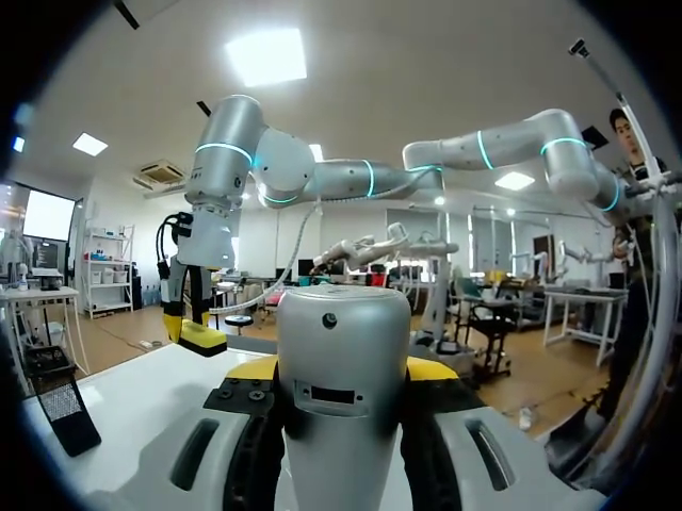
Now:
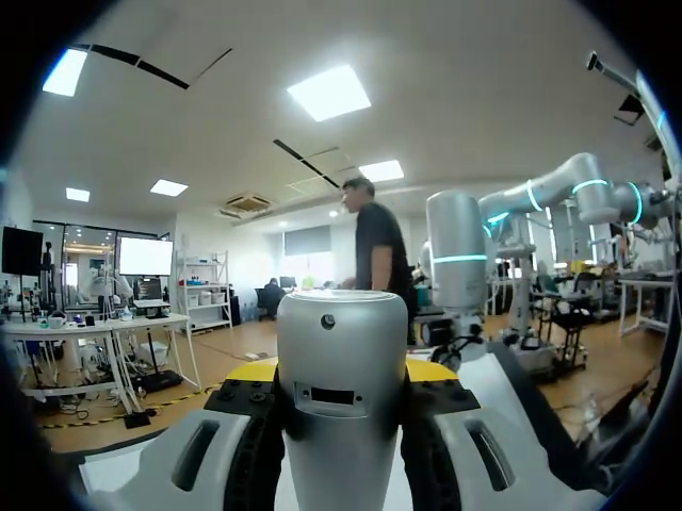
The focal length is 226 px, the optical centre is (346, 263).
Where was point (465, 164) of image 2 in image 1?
[391, 161]
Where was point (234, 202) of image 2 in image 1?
[148, 171]
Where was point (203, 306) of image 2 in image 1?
[105, 284]
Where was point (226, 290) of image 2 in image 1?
[129, 268]
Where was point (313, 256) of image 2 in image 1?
hidden
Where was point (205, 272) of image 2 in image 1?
[110, 246]
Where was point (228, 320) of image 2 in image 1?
[129, 303]
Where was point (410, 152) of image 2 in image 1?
[336, 138]
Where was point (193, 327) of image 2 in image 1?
[94, 308]
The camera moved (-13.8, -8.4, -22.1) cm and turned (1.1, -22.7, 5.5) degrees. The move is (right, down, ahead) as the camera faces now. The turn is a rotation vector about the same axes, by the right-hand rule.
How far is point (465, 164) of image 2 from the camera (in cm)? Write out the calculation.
Same point in image 1: (391, 161)
Lens distortion: too large to triangulate
Depth ≈ 294.9 cm
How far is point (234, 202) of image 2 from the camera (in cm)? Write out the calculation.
Same point in image 1: (148, 171)
Lens distortion: too large to triangulate
Depth ≈ 397.1 cm
